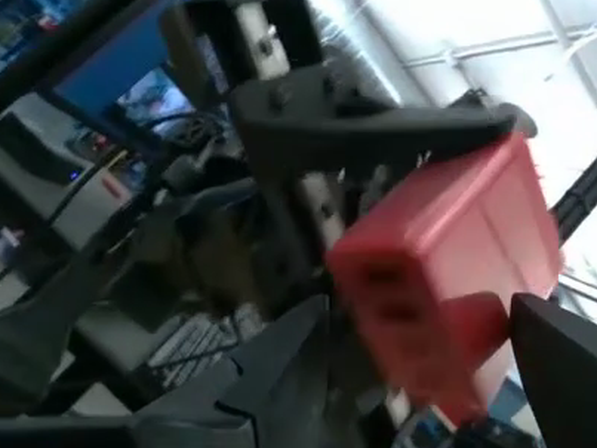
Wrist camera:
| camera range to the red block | 10.3 centimetres |
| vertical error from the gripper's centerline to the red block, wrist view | 1.6 centimetres up |
